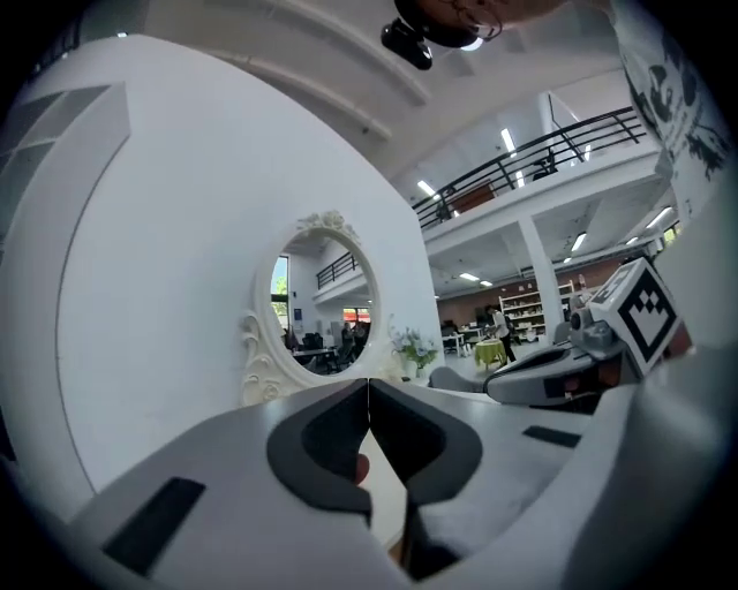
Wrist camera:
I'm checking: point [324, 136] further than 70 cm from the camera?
Yes
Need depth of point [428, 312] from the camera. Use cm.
112 cm
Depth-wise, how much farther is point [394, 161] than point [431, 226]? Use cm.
53 cm
